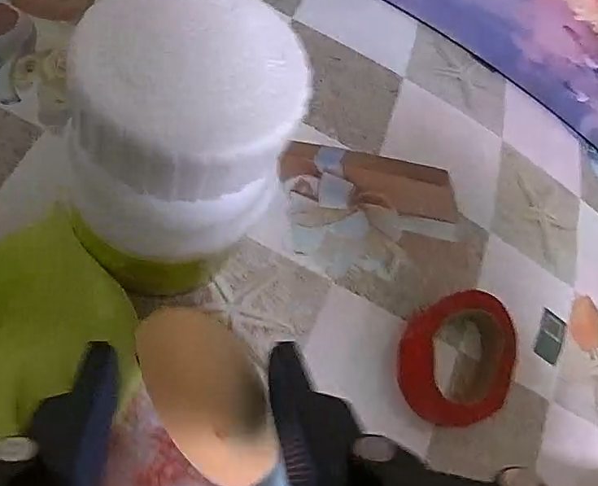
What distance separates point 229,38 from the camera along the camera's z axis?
0.096 meters

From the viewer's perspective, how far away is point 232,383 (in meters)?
0.112

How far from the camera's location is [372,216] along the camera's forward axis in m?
0.216

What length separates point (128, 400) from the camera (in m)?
0.119

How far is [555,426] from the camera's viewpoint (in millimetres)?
214

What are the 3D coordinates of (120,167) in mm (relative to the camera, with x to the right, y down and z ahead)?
(-34, -15, 91)

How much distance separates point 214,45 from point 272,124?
2.1cm

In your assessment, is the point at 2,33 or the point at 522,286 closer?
the point at 2,33

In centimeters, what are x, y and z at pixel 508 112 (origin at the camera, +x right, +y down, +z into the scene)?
(12.9, -7.5, 27.4)

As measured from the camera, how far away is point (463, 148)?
0.249m

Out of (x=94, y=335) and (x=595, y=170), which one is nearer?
(x=94, y=335)

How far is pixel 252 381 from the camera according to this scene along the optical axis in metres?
0.118

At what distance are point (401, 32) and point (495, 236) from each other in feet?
0.413

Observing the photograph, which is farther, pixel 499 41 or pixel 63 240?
pixel 499 41

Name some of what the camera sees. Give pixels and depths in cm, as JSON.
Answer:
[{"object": "red tape roll", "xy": [459, 357], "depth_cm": 20.7}, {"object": "white-capped green bottle", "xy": [182, 125], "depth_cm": 8.6}, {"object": "green cloth", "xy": [19, 345], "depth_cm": 12.2}, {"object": "beige makeup sponge", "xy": [208, 396], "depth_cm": 10.7}]

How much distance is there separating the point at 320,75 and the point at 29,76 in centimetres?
13.6

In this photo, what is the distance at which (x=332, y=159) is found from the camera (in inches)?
8.62

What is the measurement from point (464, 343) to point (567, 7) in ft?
0.657
